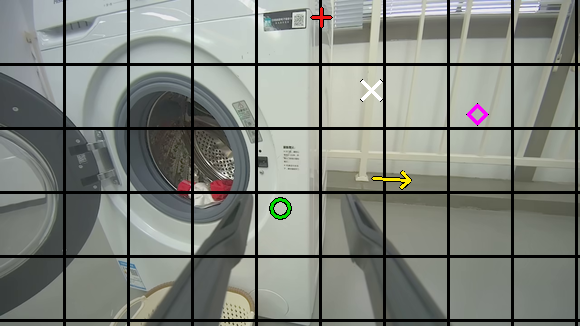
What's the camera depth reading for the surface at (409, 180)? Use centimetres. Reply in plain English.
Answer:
Looks like 121.0 centimetres.
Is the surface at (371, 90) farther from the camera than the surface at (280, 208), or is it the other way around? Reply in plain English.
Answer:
The surface at (371, 90) is the more distant one.
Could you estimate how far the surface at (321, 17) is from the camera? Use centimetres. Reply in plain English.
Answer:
The surface at (321, 17) sits about 41.2 centimetres away.
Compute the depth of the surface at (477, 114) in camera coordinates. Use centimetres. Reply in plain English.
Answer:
Roughly 106.0 centimetres from the viewpoint.
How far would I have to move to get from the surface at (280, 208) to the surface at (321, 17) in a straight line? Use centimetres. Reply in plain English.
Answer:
That's roughly 37.1 centimetres.
